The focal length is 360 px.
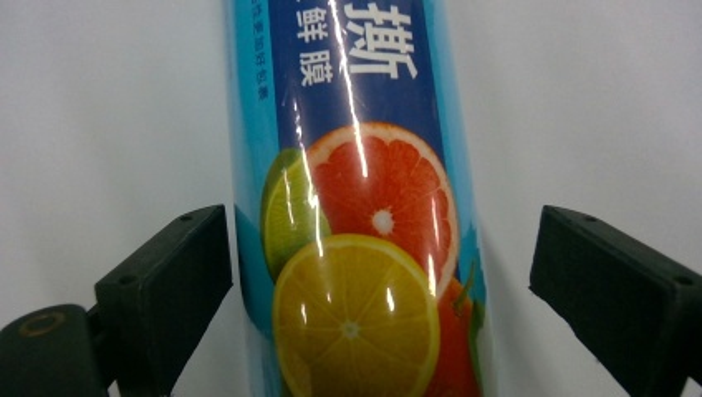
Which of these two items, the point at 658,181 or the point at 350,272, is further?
the point at 658,181

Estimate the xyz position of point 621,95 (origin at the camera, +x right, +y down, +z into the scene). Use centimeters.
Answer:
(9.8, -3.8, 12.8)

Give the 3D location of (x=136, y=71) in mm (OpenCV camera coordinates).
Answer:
(-74, -45, 125)

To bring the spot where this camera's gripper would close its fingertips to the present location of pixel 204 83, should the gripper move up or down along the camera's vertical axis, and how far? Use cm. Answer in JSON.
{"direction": "up", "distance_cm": 4.9}

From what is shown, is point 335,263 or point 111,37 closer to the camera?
point 335,263

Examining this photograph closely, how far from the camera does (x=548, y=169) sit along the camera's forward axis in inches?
4.88

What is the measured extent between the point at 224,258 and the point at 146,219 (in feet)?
0.153

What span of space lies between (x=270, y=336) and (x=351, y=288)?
18 millimetres

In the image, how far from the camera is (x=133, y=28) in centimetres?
12.7

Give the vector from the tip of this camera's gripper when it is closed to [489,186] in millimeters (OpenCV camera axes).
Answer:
(39, -13, 10)

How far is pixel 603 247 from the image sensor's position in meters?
0.072

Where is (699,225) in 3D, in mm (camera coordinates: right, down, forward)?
(121, 9, 123)

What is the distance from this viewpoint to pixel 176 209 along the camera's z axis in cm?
11.9

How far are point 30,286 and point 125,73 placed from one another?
7.7 centimetres

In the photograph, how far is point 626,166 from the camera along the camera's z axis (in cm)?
12.5

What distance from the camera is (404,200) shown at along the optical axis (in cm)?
7.5

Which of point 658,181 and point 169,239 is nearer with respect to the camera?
point 169,239

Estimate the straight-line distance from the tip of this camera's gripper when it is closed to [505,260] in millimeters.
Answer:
46

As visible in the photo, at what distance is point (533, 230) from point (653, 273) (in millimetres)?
59

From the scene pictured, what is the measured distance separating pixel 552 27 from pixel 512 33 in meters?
0.015

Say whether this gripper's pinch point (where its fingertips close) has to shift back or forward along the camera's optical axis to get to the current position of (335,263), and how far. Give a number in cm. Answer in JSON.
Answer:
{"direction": "back", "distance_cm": 3.9}

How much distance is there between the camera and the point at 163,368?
0.210ft

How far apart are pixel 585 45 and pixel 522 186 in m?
0.058

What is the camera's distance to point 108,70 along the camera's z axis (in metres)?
0.125

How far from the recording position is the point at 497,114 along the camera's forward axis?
0.413 ft
